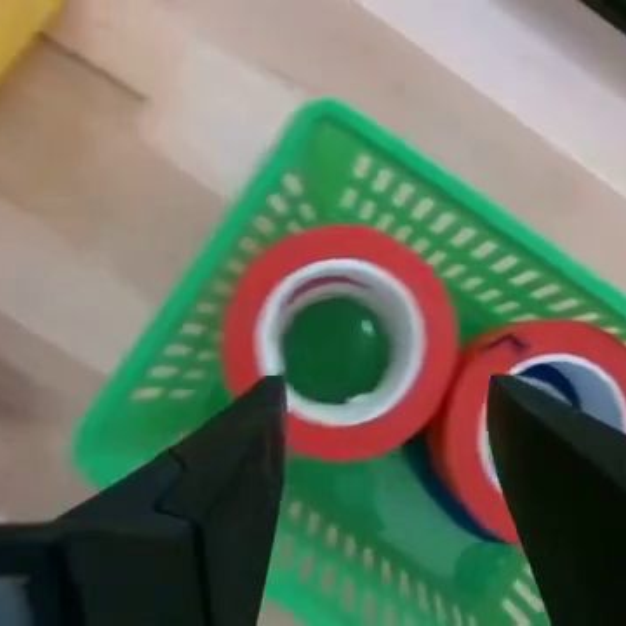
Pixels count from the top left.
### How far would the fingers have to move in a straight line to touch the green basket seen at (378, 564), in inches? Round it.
Straight-line range from the fingertips to the green basket seen at (378, 564): 4 in.

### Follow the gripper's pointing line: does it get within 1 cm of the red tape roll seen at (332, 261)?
No

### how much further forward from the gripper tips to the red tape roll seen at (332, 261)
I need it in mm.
The approach depth from the fingertips to the red tape roll seen at (332, 261) is about 47 mm.

